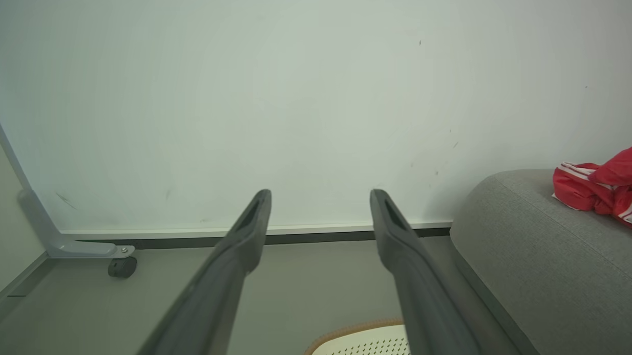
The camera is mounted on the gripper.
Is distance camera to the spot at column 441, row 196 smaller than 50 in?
yep

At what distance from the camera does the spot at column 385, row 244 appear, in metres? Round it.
It's roughly 0.09 m from the lens.

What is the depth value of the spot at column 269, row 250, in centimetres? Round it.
The camera is 74 cm from the spot at column 269, row 250.

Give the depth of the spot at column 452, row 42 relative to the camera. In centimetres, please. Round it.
Maybe 57 cm.

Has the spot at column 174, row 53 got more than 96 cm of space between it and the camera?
nope

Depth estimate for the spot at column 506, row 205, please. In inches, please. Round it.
Close to 21 in.

